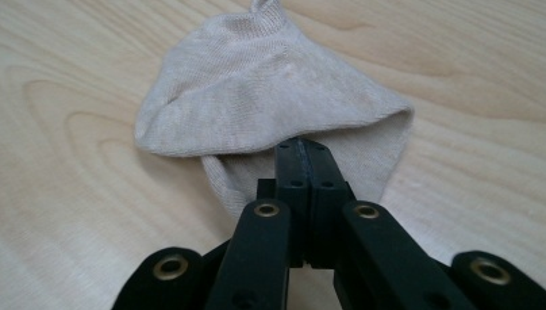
From where this photo was taken, how far away is the point at (395,190), in cm? Reply in plain English.
Answer:
In this image, the depth of the point at (395,190) is roughly 10.9 cm.
Next: depth of the point at (56,46) minus depth of the point at (10,284). Give it in cm. Reply in plain English.
Answer:
The depth of the point at (56,46) minus the depth of the point at (10,284) comes out to 4.7 cm.
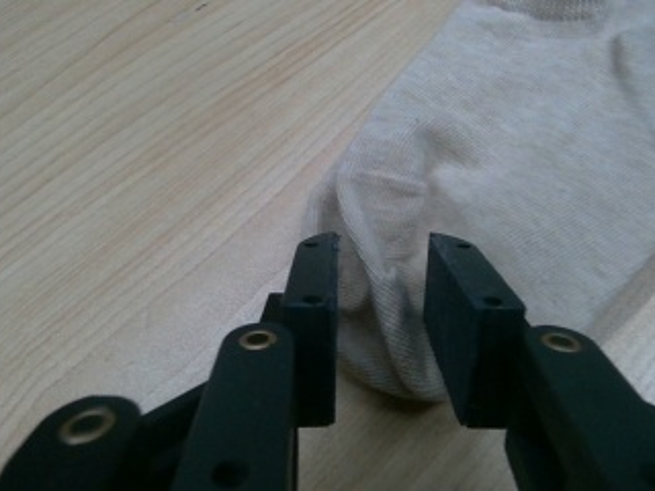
From where this photo was taken, how far away is the point at (355,152), in cm? Reply in plain English.
Answer:
In this image, the depth of the point at (355,152) is roughly 11.2 cm.
Next: depth of the point at (353,134) minus depth of the point at (525,348). Give it in cm. Reply in plain English.
Answer:
The depth of the point at (353,134) minus the depth of the point at (525,348) comes out to 8.2 cm.
